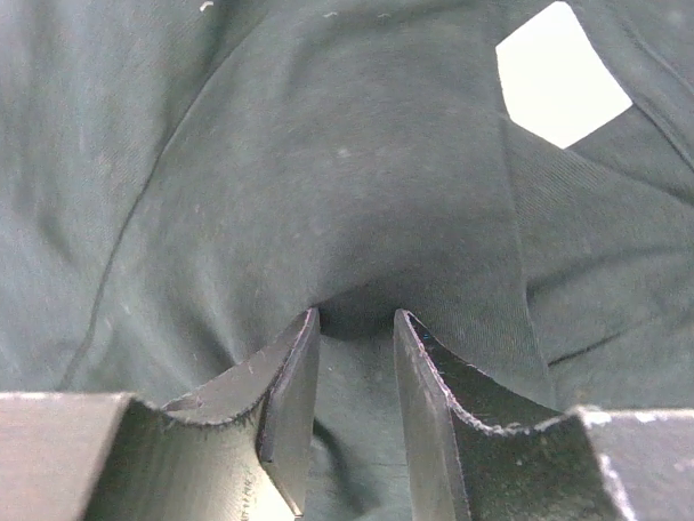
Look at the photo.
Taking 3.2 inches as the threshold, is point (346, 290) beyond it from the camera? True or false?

True.

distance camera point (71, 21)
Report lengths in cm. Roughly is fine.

14 centimeters.

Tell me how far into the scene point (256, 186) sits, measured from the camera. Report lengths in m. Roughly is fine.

0.14 meters.

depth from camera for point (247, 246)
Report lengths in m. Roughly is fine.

0.15 meters.

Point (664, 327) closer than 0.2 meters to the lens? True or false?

True.

